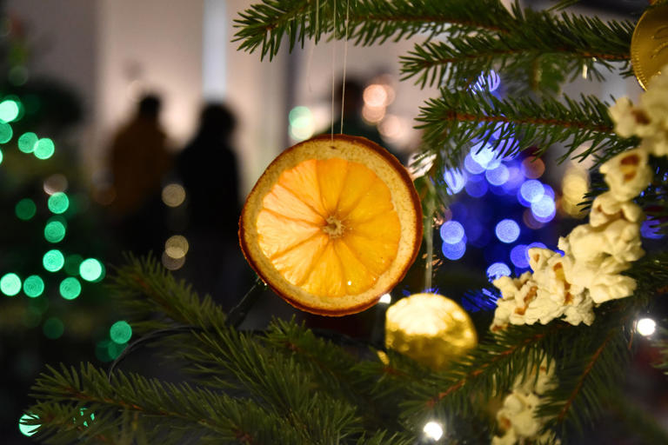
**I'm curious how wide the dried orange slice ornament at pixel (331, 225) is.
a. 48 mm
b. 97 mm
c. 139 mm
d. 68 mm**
d. 68 mm

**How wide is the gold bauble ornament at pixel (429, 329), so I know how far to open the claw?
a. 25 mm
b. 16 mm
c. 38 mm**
c. 38 mm

